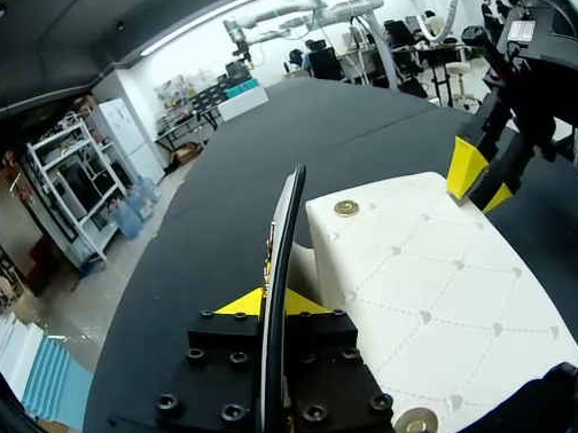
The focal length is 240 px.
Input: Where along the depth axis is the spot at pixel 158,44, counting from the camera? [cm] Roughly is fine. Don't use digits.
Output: four hundred seven centimetres
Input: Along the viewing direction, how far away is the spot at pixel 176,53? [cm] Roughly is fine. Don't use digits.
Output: four hundred twenty-nine centimetres
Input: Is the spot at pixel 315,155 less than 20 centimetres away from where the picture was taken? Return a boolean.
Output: false
